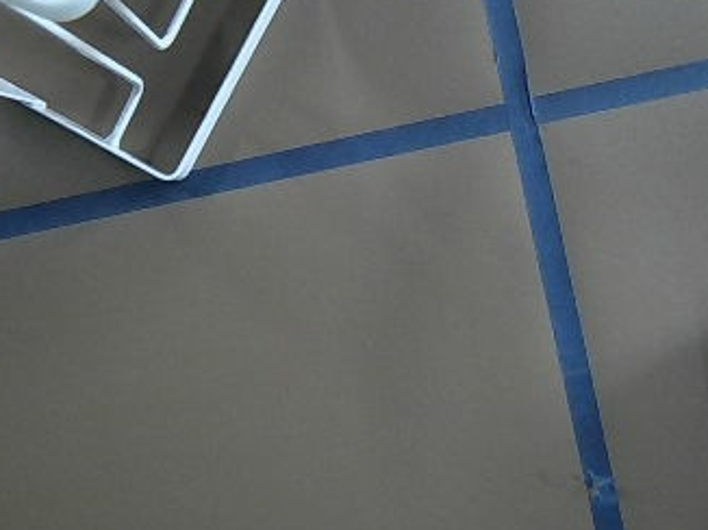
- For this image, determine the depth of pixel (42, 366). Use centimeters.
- 36.1cm
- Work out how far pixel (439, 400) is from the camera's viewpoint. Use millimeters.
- 357mm
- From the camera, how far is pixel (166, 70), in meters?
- 0.352m
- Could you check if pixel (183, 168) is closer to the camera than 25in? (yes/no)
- yes
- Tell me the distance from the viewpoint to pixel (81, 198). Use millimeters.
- 357mm
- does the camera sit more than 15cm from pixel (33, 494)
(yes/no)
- yes
